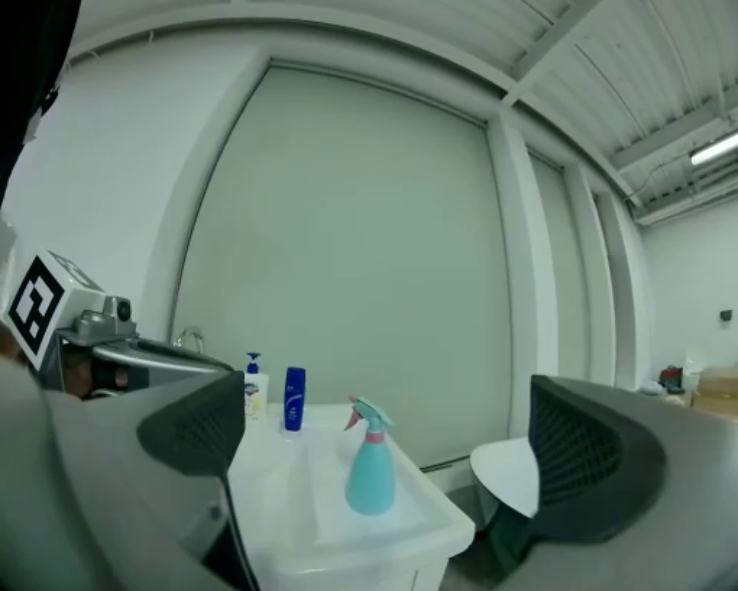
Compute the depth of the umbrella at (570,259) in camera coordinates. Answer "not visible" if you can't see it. not visible
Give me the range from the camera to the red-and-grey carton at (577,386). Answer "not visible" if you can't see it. not visible
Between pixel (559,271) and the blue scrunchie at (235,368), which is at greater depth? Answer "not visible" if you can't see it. not visible
